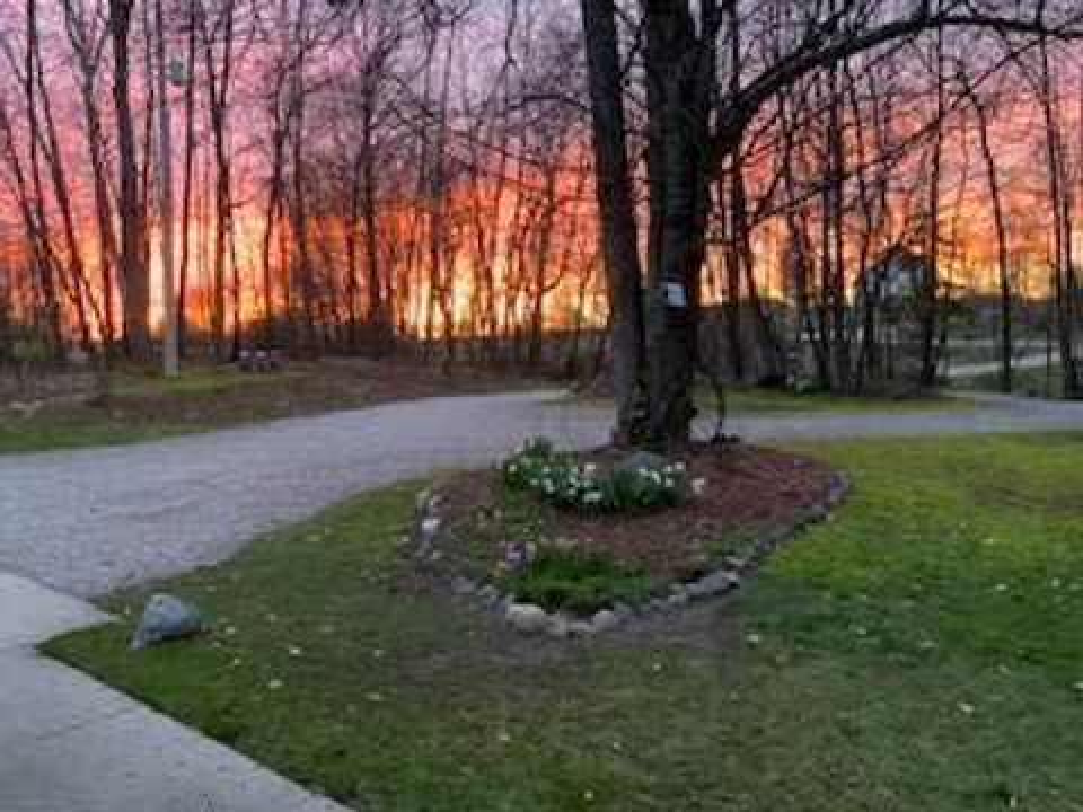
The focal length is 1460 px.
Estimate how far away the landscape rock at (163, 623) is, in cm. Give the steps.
Opposite edges: (132, 635), (203, 618)
Real span ≈ 32.1 cm
Apparent span = sqrt((203 - 132)^2 + (635 - 618)^2) = 73 px
Distance = focal length * real span / apparent span = 1460 * 32.1 / 73 = 642.0 cm
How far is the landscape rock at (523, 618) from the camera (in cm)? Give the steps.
Opposite edges: (504, 616), (549, 620)
Real span ≈ 20.4 cm
Apparent span = sqrt((549 - 504)^2 + (620 - 616)^2) = 45 px
Distance = focal length * real span / apparent span = 1460 * 20.4 / 45 = 661.9 cm
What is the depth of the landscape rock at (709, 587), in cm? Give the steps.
Opposite edges: (686, 595), (740, 575)
Real span ≈ 27.8 cm
Apparent span = sqrt((740 - 686)^2 + (595 - 575)^2) = 58 px
Distance = focal length * real span / apparent span = 1460 * 27.8 / 58 = 699.8 cm
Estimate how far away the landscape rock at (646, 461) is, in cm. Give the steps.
Opposite edges: (619, 459), (668, 462)
Real span ≈ 30.0 cm
Apparent span = sqrt((668 - 619)^2 + (462 - 459)^2) = 49 px
Distance = focal length * real span / apparent span = 1460 * 30.0 / 49 = 893.9 cm
